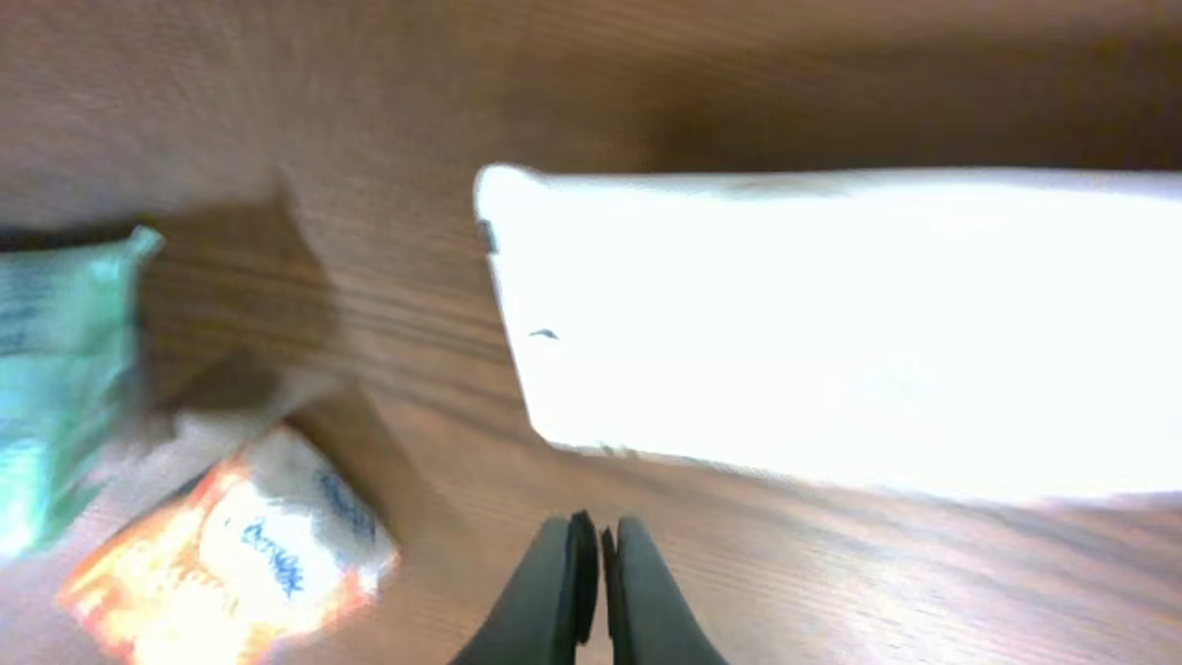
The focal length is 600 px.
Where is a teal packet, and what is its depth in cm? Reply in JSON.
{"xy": [71, 403], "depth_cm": 12.7}
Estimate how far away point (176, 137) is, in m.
0.14
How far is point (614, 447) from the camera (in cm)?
15.9
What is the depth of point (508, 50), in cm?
13.2
